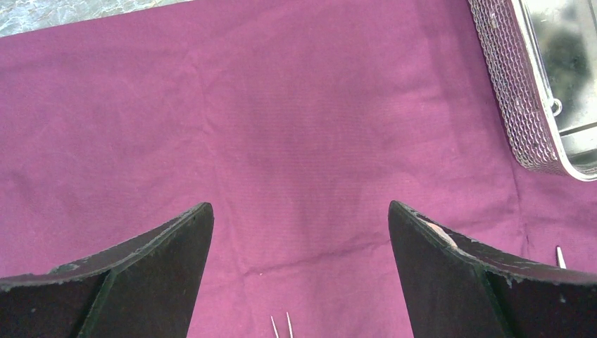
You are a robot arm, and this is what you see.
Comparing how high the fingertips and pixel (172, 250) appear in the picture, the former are higher.
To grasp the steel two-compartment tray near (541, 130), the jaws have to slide right.
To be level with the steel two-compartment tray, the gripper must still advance 4.8 in.
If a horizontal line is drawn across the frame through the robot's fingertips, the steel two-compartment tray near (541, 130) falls above it.
